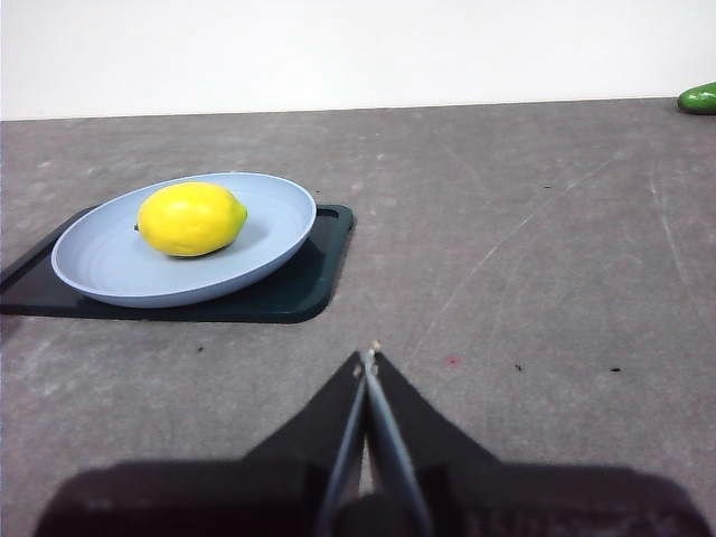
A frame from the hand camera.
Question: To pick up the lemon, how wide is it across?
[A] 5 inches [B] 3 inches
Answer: [B]

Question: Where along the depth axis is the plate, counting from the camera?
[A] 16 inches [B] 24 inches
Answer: [A]

